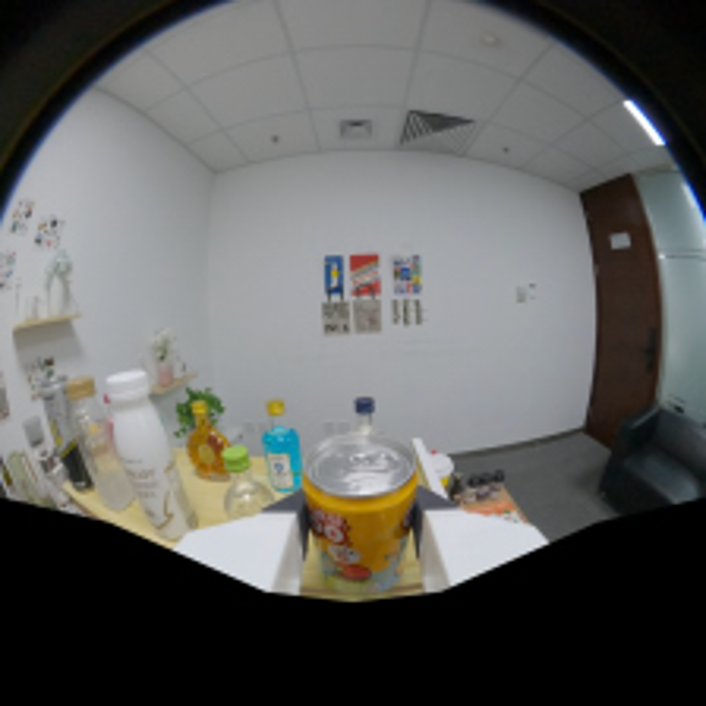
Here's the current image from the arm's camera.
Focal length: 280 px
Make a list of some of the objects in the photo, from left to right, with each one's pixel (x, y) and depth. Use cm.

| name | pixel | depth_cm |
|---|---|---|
| white bottle | [140, 439] | 15.0 |
| green potted plant | [184, 411] | 128.5 |
| clear glass bottle | [206, 445] | 26.4 |
| clear bottle with green cap | [247, 496] | 15.7 |
| blue liquid bottle | [282, 445] | 25.2 |
| bottle with dark blue cap | [364, 408] | 25.5 |

